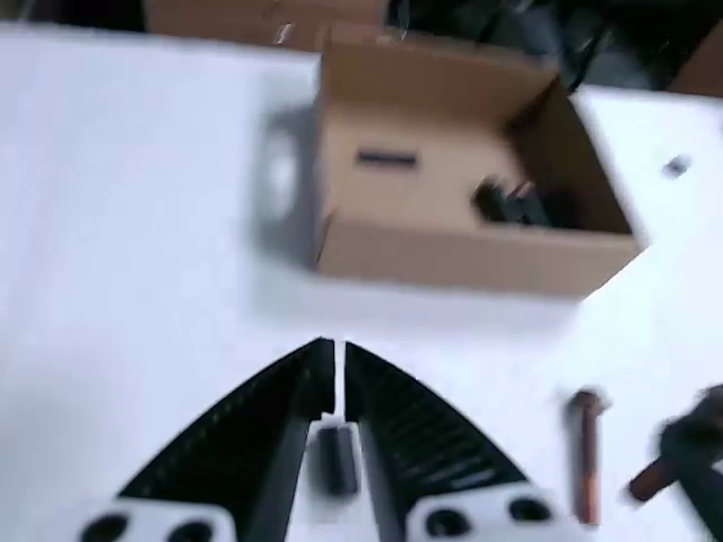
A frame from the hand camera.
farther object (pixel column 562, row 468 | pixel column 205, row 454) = pixel column 562, row 468
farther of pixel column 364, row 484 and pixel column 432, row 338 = pixel column 432, row 338
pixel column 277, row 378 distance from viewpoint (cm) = 11.3
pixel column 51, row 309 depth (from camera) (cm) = 26.9
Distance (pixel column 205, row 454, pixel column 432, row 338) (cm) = 22.6
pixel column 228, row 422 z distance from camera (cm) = 9.8
